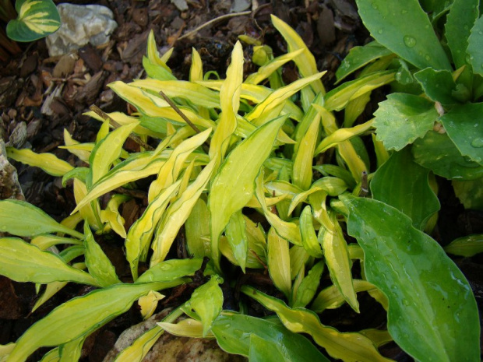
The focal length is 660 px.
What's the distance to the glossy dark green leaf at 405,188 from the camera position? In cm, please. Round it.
About 54 cm

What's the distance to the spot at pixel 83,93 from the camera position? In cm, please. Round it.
About 75 cm

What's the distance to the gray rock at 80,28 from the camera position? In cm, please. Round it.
About 78 cm

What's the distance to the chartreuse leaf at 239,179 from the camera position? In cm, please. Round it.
About 53 cm

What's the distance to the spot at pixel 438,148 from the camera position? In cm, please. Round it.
About 55 cm

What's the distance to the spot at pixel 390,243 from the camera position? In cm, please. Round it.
About 48 cm

